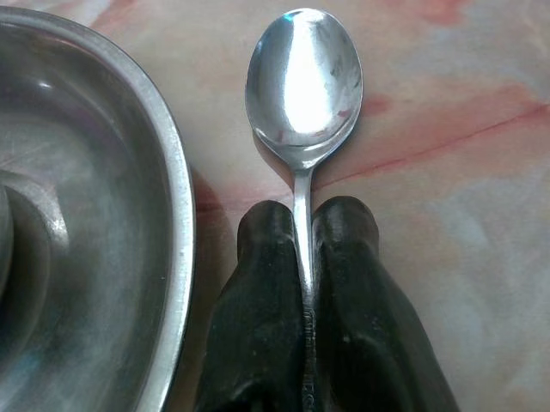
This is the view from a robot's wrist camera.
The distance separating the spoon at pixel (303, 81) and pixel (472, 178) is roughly 2.5 inches.
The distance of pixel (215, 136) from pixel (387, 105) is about 2.4 inches.
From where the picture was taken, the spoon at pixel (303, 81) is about 4.6 inches away.
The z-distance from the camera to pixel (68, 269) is 4.1 inches.
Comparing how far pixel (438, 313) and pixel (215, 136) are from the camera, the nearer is pixel (438, 313).
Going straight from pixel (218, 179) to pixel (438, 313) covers 2.9 inches.
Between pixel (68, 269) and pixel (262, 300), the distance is 2.8 inches.
